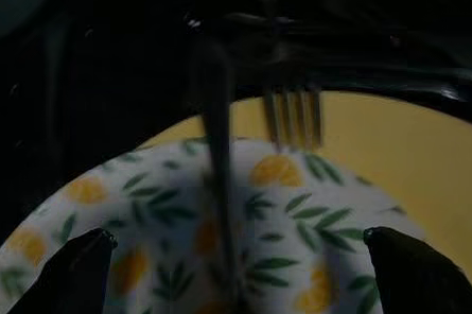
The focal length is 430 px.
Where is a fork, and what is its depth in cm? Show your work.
Location: (292, 109)
Opposite edges: (266, 119), (320, 116)
Span in the image = sqrt((320 - 266)^2 + (119 - 116)^2) = 54 px
Actual span ≈ 2.0 cm
Depth = focal length * actual span / span in the image = 430 * 2.0 / 54 = 15.9 cm
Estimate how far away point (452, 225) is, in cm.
13.4
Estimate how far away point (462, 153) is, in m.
0.141
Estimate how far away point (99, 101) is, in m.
0.220
